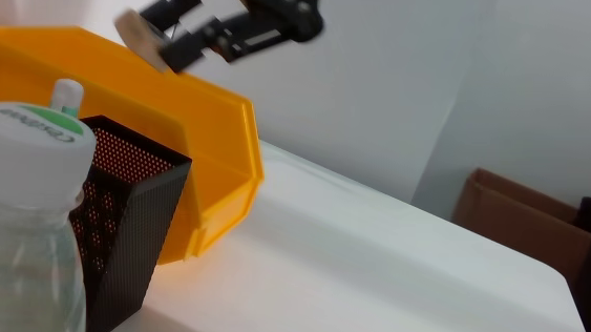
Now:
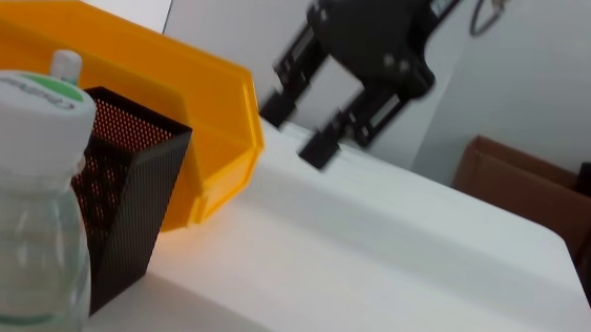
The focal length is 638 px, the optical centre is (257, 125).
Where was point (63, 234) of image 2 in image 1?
[59, 269]
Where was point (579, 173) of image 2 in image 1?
[580, 208]
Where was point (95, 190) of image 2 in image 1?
[92, 221]
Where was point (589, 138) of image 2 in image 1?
[589, 173]
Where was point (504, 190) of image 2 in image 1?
[504, 224]
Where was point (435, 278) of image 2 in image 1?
[435, 315]
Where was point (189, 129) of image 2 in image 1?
[189, 160]
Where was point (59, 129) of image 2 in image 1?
[59, 163]
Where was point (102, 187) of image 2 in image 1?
[100, 218]
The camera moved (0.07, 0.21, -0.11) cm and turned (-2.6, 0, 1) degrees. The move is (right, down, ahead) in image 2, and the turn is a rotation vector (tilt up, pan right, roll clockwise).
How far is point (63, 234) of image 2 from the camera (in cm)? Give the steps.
Match in image 1: (59, 269)
Lens distortion: small
With the camera's turn undone = (59, 269) rotated by (2.6, 0, -1) degrees = (63, 242)
Parallax in y = 242 − 234 = 8 px, too small to triangulate
Depth by eye ≈ 17.6 cm
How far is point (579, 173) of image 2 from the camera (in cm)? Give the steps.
Match in image 1: (580, 208)
Lens distortion: small
With the camera's turn undone = (580, 208) rotated by (2.6, 0, -1) degrees = (580, 173)
Parallax in x = 580 − 579 = 1 px, too small to triangulate
Depth by eye ≈ 262.9 cm
